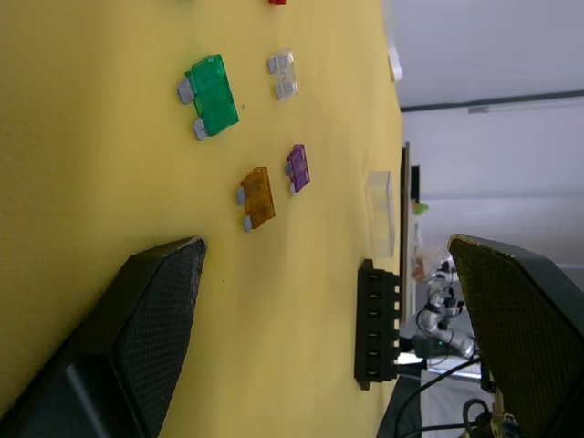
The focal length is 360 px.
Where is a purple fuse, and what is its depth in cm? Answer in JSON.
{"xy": [297, 166], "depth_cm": 16.0}
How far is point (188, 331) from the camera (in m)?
0.080
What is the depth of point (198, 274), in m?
0.088
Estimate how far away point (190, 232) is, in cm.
9.2
